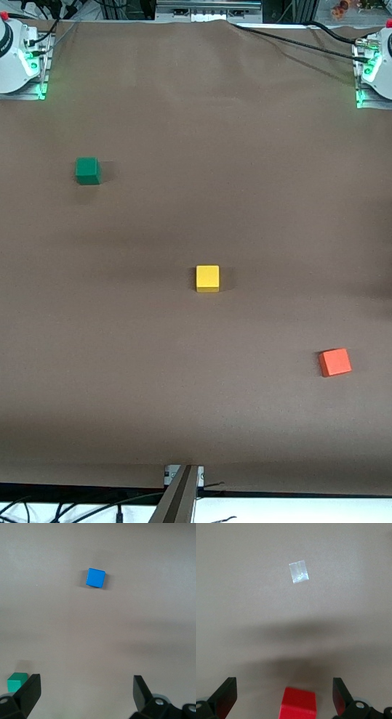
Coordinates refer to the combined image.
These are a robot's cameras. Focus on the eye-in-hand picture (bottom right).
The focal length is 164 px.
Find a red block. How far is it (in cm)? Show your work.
Location: (298, 704)
Edges: (281, 702), (316, 702)
Span in pixels = 316 - 281 = 35 px
Physical span ≈ 5.2 cm
Depth = focal length × physical span / span in pixels = 164 × 5.2 / 35 = 24.4 cm
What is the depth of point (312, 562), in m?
0.240
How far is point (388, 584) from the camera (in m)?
0.239
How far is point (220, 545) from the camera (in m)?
0.244
